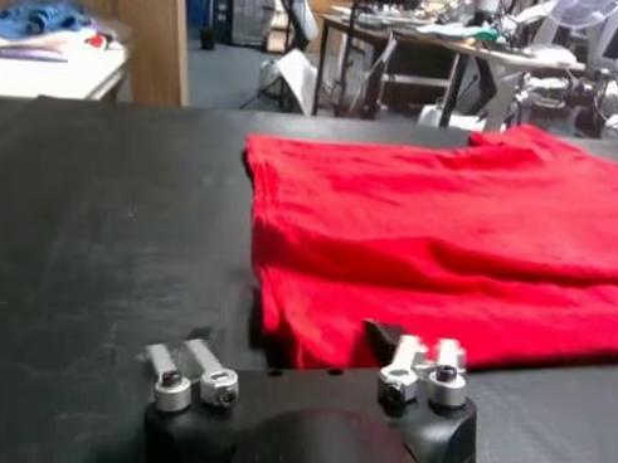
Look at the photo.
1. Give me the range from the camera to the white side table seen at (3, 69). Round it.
Approximately 64 centimetres.
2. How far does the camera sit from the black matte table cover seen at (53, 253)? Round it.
Approximately 26 centimetres.
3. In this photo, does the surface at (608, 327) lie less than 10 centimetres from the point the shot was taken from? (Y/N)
N.
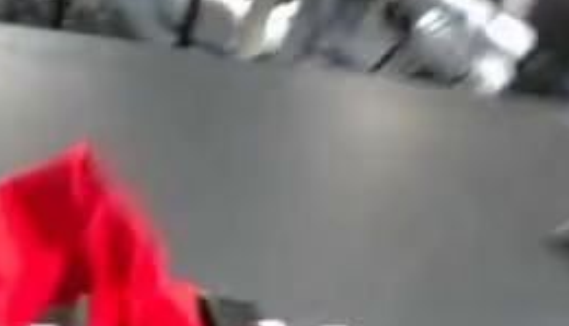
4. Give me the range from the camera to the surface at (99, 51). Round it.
Approximately 60 centimetres.
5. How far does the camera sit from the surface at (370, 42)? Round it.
Approximately 381 centimetres.
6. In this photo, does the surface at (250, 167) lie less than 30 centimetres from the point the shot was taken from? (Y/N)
N.
